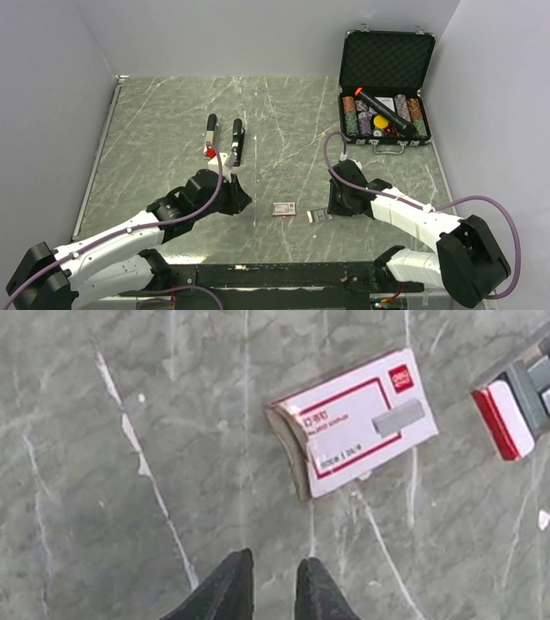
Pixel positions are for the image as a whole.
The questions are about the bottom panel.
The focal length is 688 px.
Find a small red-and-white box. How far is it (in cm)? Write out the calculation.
Position in the image: (354, 422)
Edges: (337, 377), (374, 467)
Size in pixels = √((374 − 337)² + (467 − 377)²) = 97 px
Physical size ≈ 3.8 cm
Depth = focal length × physical size ÷ size in pixels = 688 × 3.8 ÷ 97 = 27.0 cm
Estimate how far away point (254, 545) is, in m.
0.26
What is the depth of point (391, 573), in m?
0.29
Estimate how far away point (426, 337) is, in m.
0.30
